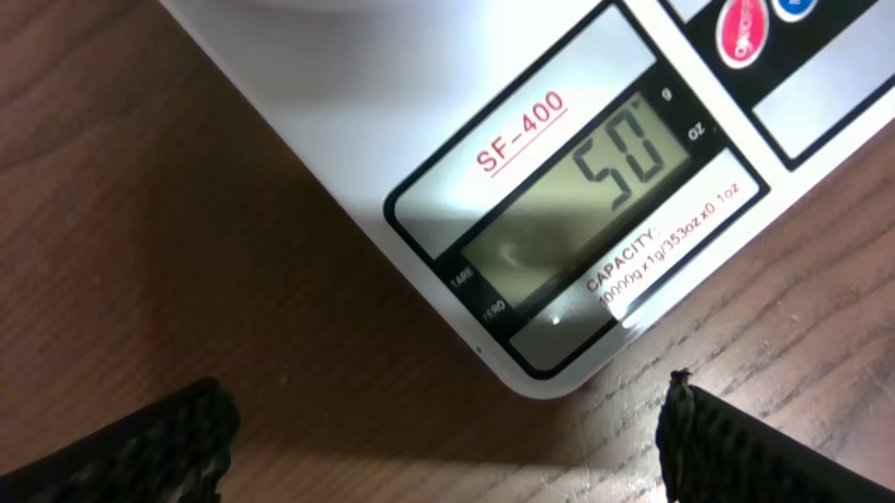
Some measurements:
From what you can see, is the display at pixel (557, 224) narrow enough to fit between fingers opened to 5 cm? (Y/N) Y
In the image, to move the scale at pixel (561, 147) to the display at pixel (557, 224), is the direction down or up? down
